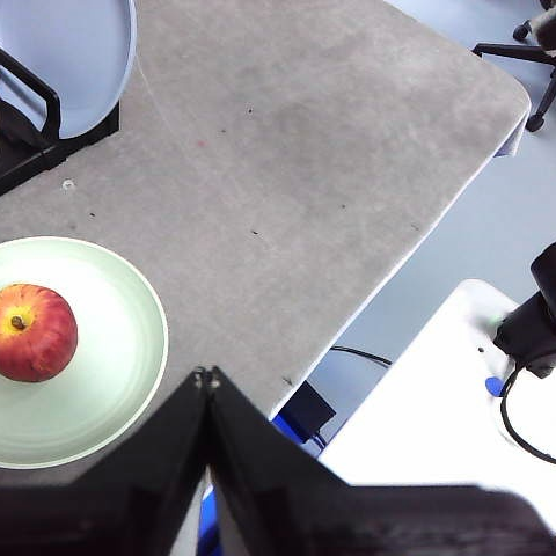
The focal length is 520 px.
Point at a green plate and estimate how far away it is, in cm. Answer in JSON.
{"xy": [107, 349], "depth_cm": 44.1}
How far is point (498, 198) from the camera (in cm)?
183.1
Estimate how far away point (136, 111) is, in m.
0.610
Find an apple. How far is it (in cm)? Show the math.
Pixel: (27, 331)
Opposite edges: (27, 284), (27, 382)
Size in pixels = 382 - 284 = 98 px
True size ≈ 7.3 cm
Depth = focal length * true size / size in pixels = 520 * 7.3 / 98 = 38.7 cm
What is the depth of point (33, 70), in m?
0.535
